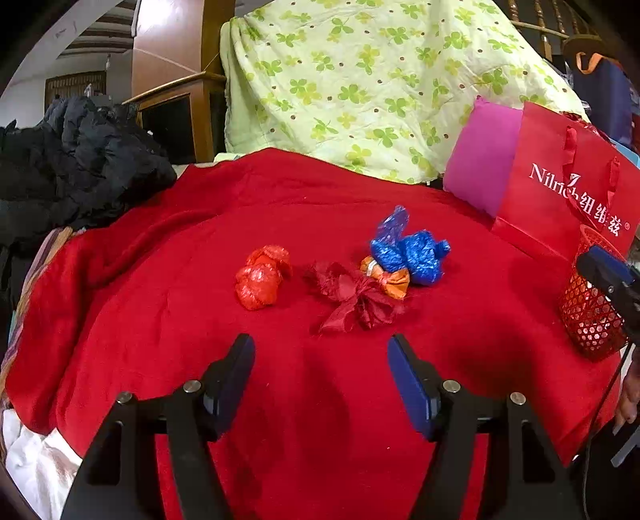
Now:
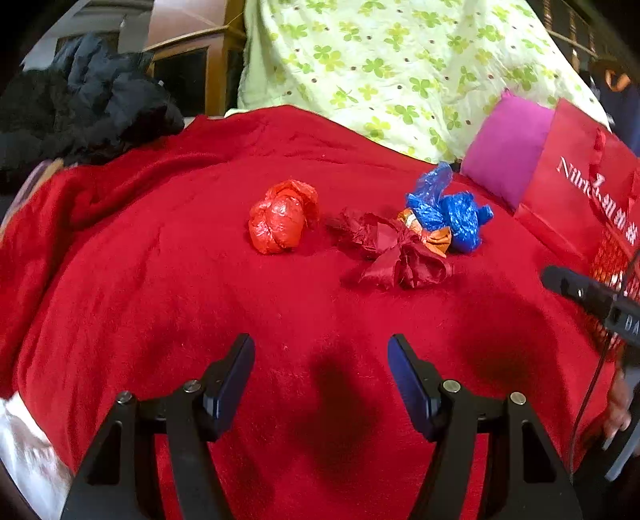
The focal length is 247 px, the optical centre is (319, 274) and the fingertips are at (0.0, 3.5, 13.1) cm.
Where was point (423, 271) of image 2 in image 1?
[379, 313]
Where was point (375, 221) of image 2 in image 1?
[339, 272]
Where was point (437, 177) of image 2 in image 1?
[395, 221]
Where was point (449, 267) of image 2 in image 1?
[401, 308]
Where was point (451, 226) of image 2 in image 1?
[408, 266]
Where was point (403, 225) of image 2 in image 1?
[361, 274]
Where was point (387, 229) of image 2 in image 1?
[347, 280]
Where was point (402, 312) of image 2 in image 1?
[362, 350]
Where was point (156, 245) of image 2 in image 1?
[166, 307]
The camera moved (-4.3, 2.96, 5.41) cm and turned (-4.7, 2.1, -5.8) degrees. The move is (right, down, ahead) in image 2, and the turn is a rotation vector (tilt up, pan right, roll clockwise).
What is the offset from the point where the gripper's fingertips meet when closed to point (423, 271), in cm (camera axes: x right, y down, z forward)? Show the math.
In image 1: (379, 313)
Lens distortion: too large to triangulate
Depth by eye: about 20.8 cm
Right of the camera: about 9.3 cm
Down from the camera: about -0.3 cm
From the fingertips = (right, down, depth) - fingertips = (9.3, -0.3, 20.8) - (0.0, 3.5, 13.1) = (9.3, -3.8, 7.7) cm
Between the fingers? no
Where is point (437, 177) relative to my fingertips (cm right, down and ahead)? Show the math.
In image 1: (395, 221)
Lens distortion: too large to triangulate
Depth by eye: about 24.7 cm
Right of the camera: about 13.8 cm
Down from the camera: about -11.3 cm
From the fingertips = (right, down, depth) - fingertips = (13.8, -11.3, 24.7) - (0.0, 3.5, 13.1) = (13.8, -14.8, 11.6) cm
Between the fingers? no
